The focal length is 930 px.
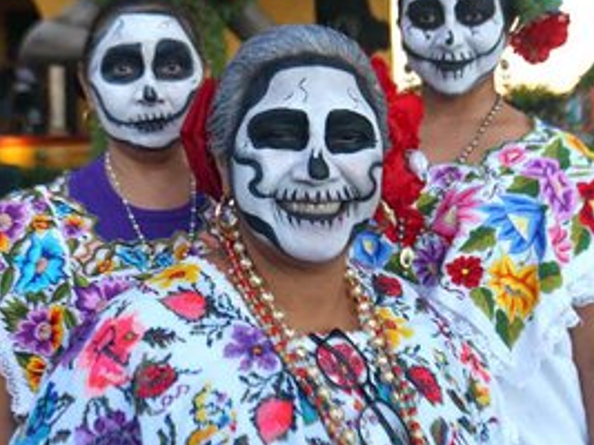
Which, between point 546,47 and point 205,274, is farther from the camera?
point 546,47

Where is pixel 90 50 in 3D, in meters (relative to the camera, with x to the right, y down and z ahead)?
(-0.50, -0.41, 2.20)

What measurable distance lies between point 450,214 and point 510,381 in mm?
345

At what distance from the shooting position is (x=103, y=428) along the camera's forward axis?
135 centimetres

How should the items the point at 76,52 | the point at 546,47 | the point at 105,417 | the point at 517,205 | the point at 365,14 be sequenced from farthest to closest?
the point at 365,14 → the point at 76,52 → the point at 546,47 → the point at 517,205 → the point at 105,417

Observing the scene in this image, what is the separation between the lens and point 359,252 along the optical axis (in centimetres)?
178

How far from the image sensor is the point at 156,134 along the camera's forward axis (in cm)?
209

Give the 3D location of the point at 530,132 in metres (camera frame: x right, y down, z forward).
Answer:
(0.51, -0.20, 2.04)

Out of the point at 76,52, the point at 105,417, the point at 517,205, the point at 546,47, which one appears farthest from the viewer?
the point at 76,52

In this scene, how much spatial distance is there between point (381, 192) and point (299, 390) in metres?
0.40

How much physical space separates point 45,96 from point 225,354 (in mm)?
15873

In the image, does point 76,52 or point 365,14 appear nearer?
point 76,52

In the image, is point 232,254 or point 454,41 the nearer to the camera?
point 232,254

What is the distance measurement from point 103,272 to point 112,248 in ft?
0.20

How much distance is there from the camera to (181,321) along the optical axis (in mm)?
1371

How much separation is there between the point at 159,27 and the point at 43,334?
736 mm

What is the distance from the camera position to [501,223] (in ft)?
6.14

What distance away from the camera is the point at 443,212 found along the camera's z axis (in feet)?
6.30

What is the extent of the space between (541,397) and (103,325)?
940 mm

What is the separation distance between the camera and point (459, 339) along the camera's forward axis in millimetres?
1658

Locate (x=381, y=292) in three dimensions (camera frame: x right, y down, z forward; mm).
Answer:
(147, 121, 1645)

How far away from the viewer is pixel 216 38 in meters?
4.79

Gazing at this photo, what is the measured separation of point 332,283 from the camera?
157 centimetres
